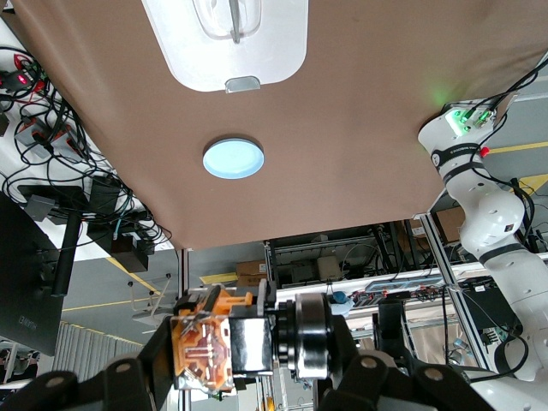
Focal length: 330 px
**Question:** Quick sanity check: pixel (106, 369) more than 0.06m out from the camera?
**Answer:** yes

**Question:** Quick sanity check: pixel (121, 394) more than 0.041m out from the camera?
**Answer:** yes

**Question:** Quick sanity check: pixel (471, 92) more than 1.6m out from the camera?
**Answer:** no

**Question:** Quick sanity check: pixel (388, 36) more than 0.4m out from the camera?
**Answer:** yes

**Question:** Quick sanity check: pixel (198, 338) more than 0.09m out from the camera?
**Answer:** yes

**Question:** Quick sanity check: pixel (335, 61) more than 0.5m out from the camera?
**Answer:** yes

